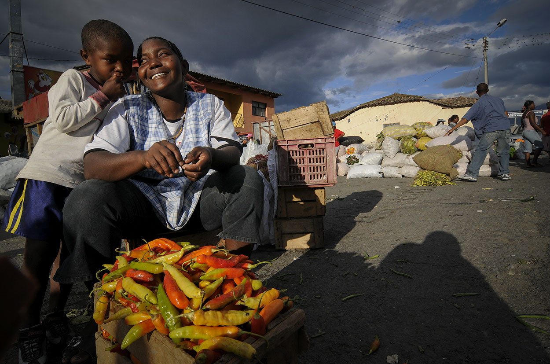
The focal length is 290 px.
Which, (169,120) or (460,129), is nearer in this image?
(169,120)

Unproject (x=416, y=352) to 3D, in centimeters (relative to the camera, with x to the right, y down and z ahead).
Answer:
(78, 94, 158)

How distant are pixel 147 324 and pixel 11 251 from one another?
14.6ft

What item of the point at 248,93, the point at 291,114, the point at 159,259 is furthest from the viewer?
the point at 248,93

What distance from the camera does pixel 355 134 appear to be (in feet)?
79.9

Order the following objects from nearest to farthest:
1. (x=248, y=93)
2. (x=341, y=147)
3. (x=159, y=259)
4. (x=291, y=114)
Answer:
(x=159, y=259) < (x=291, y=114) < (x=341, y=147) < (x=248, y=93)

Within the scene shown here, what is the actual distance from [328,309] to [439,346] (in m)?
0.72

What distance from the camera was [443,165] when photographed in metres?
7.39

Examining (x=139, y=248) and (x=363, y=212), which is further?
(x=363, y=212)

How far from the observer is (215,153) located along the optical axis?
1.71 metres

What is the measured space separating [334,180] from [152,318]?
2763 mm

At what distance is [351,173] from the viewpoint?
9653mm

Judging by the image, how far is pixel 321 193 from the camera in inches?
139

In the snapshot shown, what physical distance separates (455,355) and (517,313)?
687 mm

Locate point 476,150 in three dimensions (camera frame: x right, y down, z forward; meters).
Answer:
(5.07, -0.80, 7.18)

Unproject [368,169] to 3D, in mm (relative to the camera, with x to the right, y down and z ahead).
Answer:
(3088, -419, 9389)

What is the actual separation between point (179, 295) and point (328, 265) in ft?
6.71

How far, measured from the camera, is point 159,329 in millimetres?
1047

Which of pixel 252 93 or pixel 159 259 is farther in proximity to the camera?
pixel 252 93

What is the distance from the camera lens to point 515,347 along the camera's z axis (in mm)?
1554

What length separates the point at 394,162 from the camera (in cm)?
945

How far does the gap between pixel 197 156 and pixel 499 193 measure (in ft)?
21.2

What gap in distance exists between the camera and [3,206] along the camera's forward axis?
5.88 m
